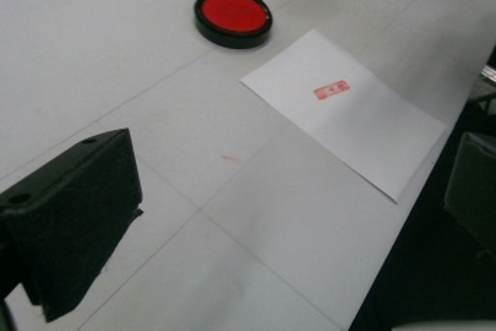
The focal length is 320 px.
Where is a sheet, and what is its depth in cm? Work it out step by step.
Pixel: (344, 112)
Endpoints: (277, 56), (420, 163)
Span in pixels = sqrt((420 - 277)^2 + (163 - 56)^2) = 179 px
True span ≈ 14.8 cm
Depth = focal length * true span / span in pixels = 320 * 14.8 / 179 = 26.5 cm
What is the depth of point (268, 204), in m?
0.200
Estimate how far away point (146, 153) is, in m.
0.199
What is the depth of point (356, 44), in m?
0.306
